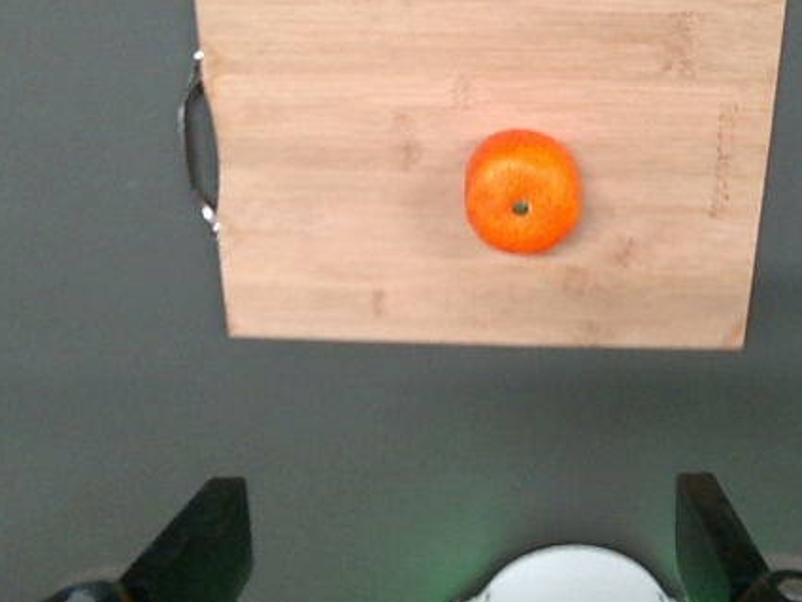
Operator question: how far should I jog the arm left/right and up/down to center on the orange?

right 0.6 inches / up 3.0 inches

What lateral offset do the fingertips have to make up to be aligned with the wooden cutting board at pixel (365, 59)?

left 2.9 inches

What vertical jog, in the gripper's own frame, puts the fingertips in line with the wooden cutting board?

up 5.7 inches

